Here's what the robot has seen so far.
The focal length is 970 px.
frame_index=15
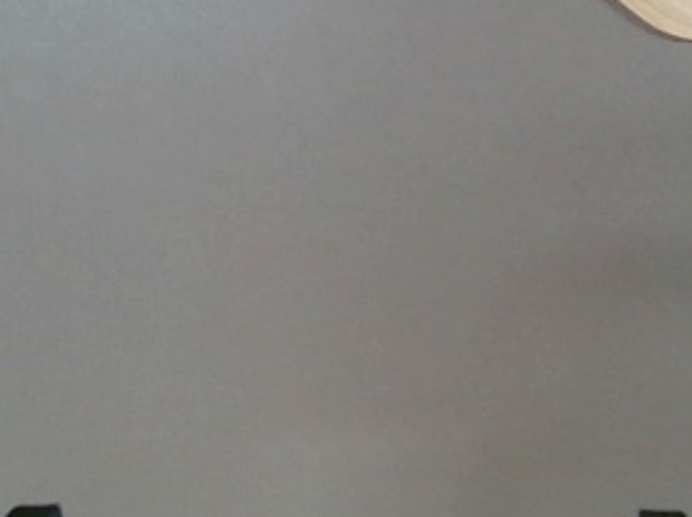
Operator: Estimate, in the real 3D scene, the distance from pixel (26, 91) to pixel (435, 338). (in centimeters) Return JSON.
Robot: {"estimate_cm": 31.1}
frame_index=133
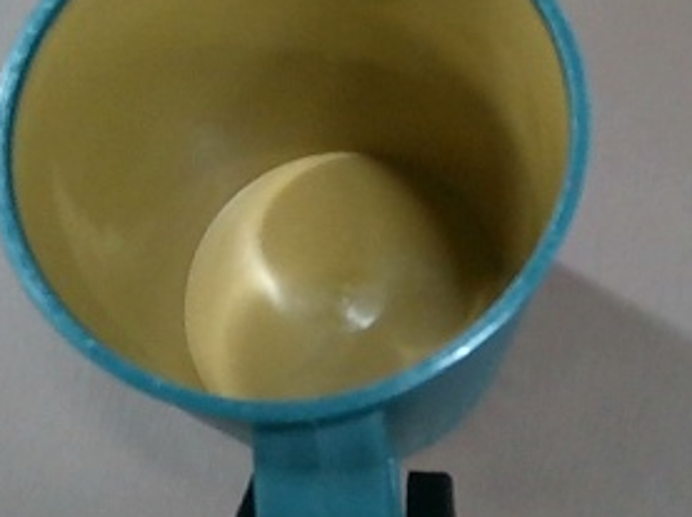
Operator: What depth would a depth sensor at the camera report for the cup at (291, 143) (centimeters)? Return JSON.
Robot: {"estimate_cm": 19.4}
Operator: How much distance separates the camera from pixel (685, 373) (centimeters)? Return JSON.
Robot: {"estimate_cm": 21.1}
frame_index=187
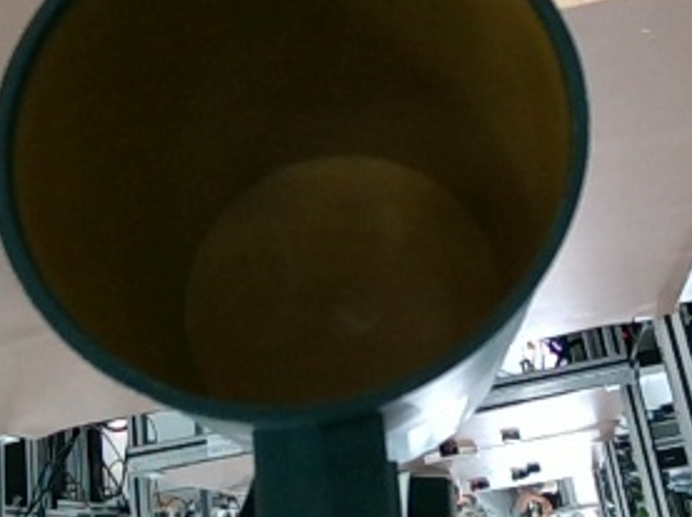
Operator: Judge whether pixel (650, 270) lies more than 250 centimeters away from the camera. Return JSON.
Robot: {"estimate": false}
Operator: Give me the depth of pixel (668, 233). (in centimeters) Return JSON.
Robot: {"estimate_cm": 116.2}
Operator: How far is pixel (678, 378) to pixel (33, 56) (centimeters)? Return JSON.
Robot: {"estimate_cm": 177.2}
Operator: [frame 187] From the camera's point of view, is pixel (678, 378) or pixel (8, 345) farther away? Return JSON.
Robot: {"estimate": "pixel (678, 378)"}
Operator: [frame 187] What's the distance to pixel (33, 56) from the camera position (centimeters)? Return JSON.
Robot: {"estimate_cm": 13.0}
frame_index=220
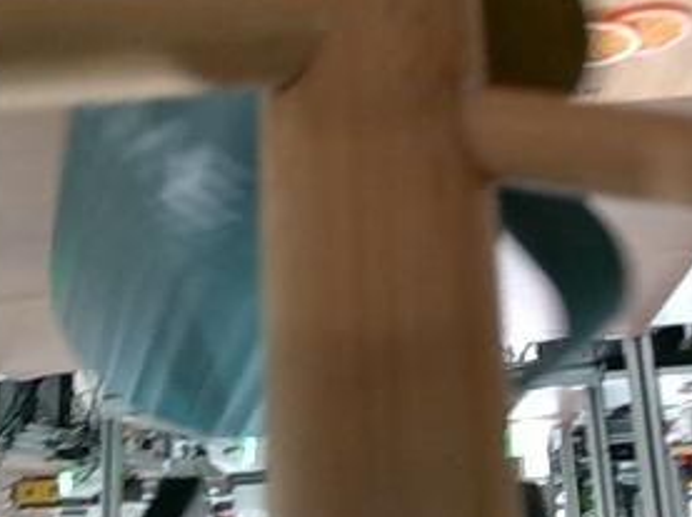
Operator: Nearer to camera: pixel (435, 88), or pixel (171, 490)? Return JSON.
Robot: {"estimate": "pixel (435, 88)"}
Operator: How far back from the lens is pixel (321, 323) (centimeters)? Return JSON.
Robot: {"estimate_cm": 8.9}
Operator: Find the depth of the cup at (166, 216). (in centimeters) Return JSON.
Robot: {"estimate_cm": 14.3}
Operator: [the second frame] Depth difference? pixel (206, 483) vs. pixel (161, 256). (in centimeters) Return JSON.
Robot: {"estimate_cm": 5.0}
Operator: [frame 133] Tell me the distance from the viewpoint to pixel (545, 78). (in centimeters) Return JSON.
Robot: {"estimate_cm": 13.1}
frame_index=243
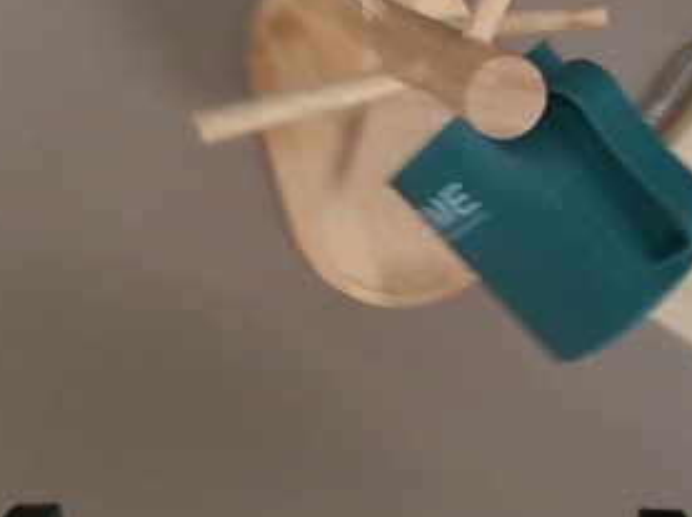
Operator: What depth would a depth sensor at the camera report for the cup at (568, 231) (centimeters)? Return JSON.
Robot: {"estimate_cm": 32.7}
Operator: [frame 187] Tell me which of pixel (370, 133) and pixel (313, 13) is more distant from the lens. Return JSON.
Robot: {"estimate": "pixel (370, 133)"}
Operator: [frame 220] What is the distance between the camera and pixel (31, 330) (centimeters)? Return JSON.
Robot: {"estimate_cm": 142.9}
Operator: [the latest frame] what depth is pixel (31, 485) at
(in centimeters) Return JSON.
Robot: {"estimate_cm": 60.6}
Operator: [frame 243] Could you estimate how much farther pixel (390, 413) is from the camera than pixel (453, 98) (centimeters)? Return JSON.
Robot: {"estimate_cm": 34.6}
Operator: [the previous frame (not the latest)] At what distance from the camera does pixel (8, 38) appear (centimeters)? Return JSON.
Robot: {"estimate_cm": 7.5}
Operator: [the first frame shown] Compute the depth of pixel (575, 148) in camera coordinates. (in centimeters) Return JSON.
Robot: {"estimate_cm": 60.9}
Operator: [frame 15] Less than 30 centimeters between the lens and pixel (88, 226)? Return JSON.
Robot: {"estimate": false}
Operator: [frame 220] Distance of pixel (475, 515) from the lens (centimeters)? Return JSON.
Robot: {"estimate_cm": 8.4}
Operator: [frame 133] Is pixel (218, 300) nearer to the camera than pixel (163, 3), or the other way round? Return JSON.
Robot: {"estimate": "pixel (163, 3)"}
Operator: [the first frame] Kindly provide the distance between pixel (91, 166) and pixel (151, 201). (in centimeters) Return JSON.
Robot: {"estimate_cm": 4.5}
